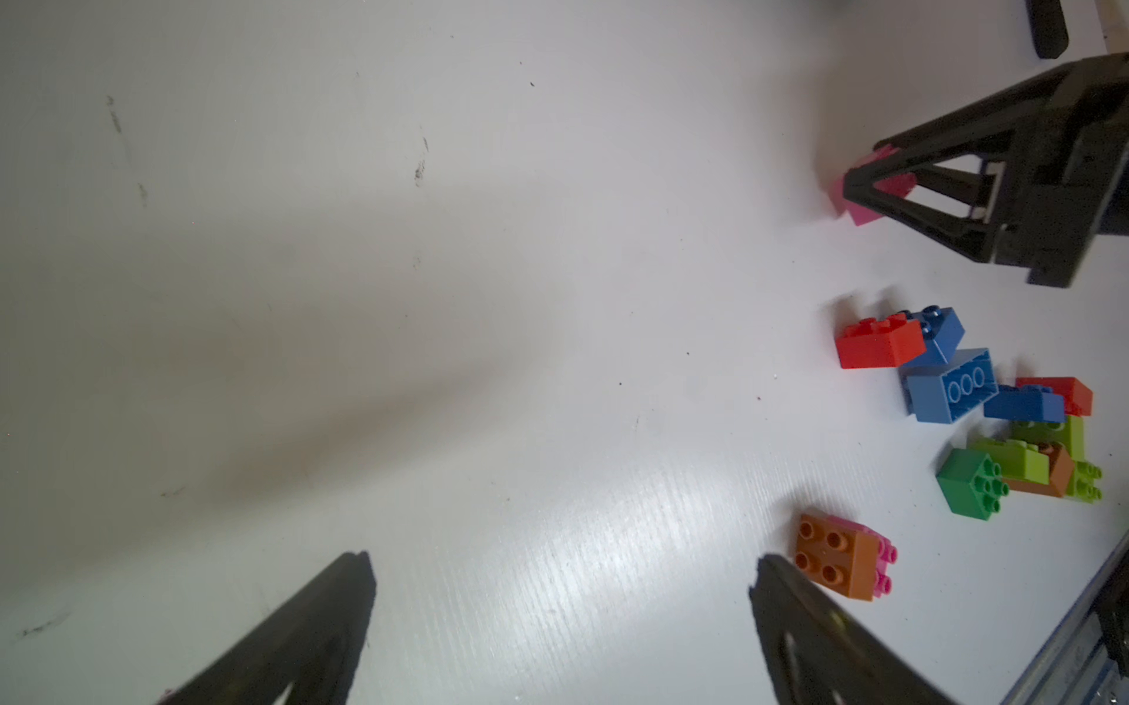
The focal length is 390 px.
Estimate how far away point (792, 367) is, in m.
0.24
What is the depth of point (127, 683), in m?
0.12
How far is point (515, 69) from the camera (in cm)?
18.7
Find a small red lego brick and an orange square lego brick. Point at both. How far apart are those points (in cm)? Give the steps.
Small red lego brick: at (876, 343), depth ≈ 23.4 cm
Orange square lego brick: at (837, 551), depth ≈ 21.6 cm
Gap across the image ≈ 11.3 cm
Depth gap = 23.4 - 21.6 = 1.8 cm
Distance = sqrt(gap across the image^2 + depth gap^2) = sqrt(11.3^2 + 1.8^2) = 11.4 cm
